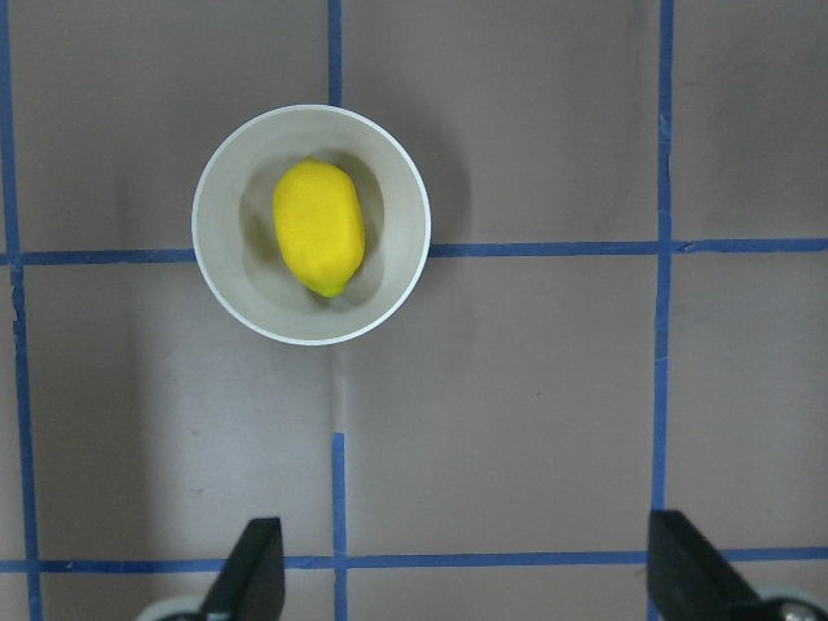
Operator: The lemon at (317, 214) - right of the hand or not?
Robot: no
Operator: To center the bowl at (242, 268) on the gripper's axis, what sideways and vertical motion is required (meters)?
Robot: left 0.134 m; up 0.058 m
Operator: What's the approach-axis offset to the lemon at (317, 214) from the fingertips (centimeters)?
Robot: 24.3 cm
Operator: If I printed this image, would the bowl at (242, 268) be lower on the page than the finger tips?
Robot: no
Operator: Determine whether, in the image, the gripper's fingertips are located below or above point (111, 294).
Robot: below
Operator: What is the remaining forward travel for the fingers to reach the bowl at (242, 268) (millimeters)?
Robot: 266 mm
